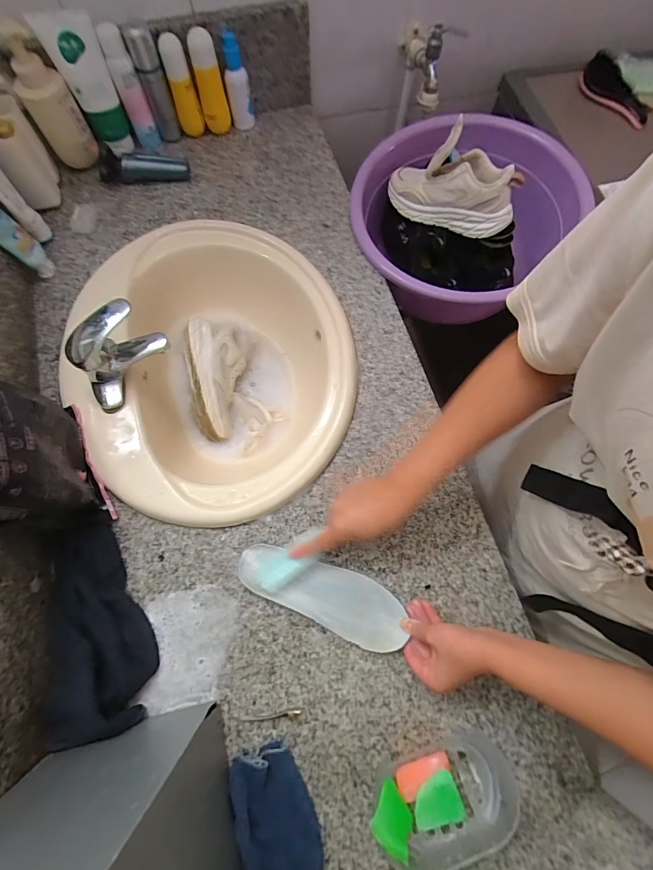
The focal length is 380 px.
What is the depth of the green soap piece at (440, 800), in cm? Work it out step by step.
Edges: (441, 768), (441, 828)
True size ≈ 6.6 cm
Size in pixels = 828 − 768 = 60 px
Distance from the camera = focal length × true size ÷ size in pixels = 380 × 6.6 ÷ 60 = 41.8 cm
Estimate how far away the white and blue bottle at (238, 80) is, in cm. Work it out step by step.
Edges: (228, 28), (245, 131)
True size ≈ 20.0 cm
Size in pixels = √((245 − 228)² + (131 − 28)²) = 104 px
Distance from the camera = focal length × true size ÷ size in pixels = 380 × 20.0 ÷ 104 = 73.1 cm
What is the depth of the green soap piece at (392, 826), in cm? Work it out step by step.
Edges: (394, 779), (385, 852)
True size ≈ 7.9 cm
Size in pixels = √((394 − 385)² + (852 − 779)²) = 74 px
Distance from the camera = focal length × true size ÷ size in pixels = 380 × 7.9 ÷ 74 = 40.6 cm
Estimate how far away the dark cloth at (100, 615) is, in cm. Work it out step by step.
Edges: (100, 509), (91, 744)
True size ≈ 29.3 cm
Size in pixels = √((100 − 91)² + (744 − 509)²) = 235 px
Distance from the camera = focal length × true size ÷ size in pixels = 380 × 29.3 ÷ 235 = 47.4 cm
